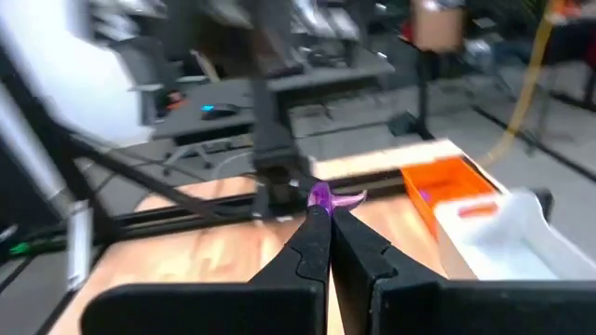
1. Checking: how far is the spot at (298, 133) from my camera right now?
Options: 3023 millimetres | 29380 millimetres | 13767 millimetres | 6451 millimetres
3023 millimetres
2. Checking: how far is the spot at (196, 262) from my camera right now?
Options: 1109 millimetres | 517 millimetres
517 millimetres
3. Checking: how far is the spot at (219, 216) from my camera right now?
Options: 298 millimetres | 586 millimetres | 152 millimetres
586 millimetres
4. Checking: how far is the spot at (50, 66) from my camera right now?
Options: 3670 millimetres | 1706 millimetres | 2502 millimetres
2502 millimetres
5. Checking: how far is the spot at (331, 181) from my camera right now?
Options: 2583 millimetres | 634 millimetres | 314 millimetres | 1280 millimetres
634 millimetres
